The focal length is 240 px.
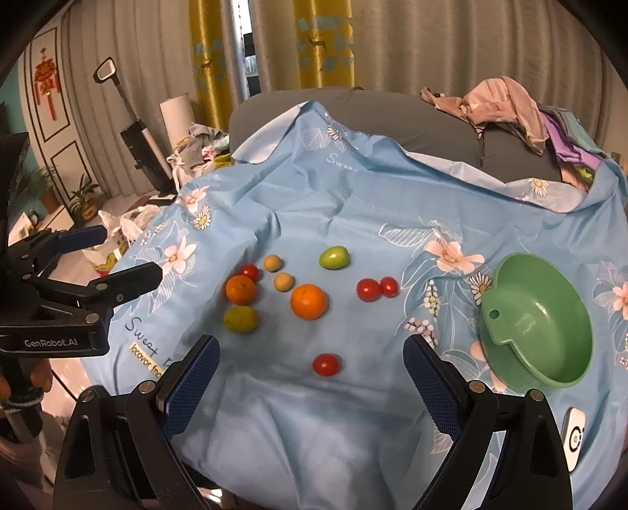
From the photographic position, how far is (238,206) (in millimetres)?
472

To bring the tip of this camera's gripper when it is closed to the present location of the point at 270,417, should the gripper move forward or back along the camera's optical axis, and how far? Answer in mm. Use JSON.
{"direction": "forward", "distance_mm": 80}

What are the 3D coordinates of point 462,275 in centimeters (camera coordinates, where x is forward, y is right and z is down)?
(30.1, 21.5, 1.0)

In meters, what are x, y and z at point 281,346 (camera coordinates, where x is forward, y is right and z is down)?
(0.282, -0.038, 0.094)

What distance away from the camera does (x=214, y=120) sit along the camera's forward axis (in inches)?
39.82

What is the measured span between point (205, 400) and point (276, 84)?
1122mm

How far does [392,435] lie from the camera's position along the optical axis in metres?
0.186

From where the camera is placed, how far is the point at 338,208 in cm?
43.5

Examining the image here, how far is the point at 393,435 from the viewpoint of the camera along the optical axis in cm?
18.5

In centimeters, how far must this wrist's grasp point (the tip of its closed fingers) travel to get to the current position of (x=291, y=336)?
17.1

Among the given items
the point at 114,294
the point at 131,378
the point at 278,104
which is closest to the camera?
the point at 114,294

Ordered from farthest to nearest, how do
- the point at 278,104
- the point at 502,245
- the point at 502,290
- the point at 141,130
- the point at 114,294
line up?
the point at 141,130 > the point at 278,104 > the point at 502,245 > the point at 502,290 > the point at 114,294

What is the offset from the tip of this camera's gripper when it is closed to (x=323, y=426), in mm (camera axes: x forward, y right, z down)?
(79, 9, 123)

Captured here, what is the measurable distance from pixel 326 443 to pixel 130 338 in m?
0.316

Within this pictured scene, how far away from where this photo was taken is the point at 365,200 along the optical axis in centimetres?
47.3

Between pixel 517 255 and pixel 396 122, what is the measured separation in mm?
449

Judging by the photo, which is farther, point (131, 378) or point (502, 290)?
point (502, 290)

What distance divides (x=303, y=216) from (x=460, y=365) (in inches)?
13.12

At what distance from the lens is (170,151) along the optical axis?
1184mm

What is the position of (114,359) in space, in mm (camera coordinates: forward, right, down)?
(256, -302, 137)

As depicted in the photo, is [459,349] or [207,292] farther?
[207,292]

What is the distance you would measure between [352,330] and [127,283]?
0.250 meters

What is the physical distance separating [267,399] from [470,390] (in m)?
0.213

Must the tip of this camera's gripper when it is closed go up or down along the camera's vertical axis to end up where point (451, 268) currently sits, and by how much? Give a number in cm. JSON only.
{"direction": "up", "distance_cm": 3.8}

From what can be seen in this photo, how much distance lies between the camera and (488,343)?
0.224 meters

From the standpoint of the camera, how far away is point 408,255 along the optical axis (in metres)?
0.358

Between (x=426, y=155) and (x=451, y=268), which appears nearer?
(x=451, y=268)
